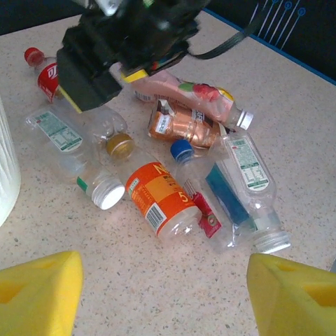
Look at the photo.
**Which way should you move, and how far in each direction, so you point directly at the red-labelled bottle at (48,77)?**
17.6 centimeters to the left, 0.9 centimeters up

**How far ahead along the tool axis is the orange-labelled bottle at (163,196) from the TCP?**
about 19.3 centimeters

**What is the remaining forward travel for the fingers to reach the red-labelled bottle at (48,77)?**
about 35.4 centimeters

